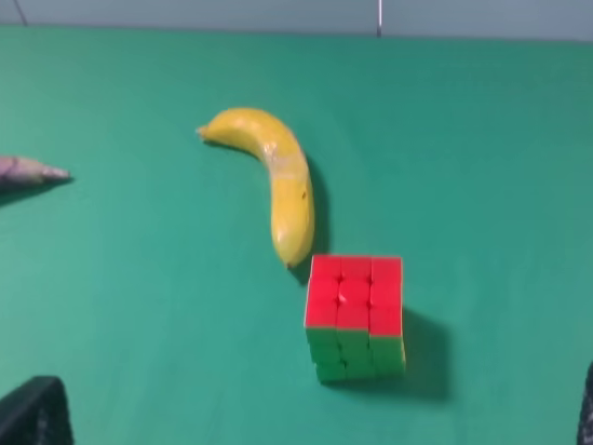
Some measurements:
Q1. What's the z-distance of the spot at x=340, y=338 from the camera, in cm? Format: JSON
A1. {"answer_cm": 39.4}

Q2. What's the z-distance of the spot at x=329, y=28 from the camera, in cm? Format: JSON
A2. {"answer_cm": 70.1}

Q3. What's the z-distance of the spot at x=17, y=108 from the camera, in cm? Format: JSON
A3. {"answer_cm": 65.4}

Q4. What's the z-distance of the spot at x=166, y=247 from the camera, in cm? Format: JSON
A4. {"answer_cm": 52.1}

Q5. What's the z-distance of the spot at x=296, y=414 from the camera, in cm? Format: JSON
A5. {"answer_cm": 41.8}

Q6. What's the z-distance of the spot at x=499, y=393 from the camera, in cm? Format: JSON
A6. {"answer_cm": 42.0}

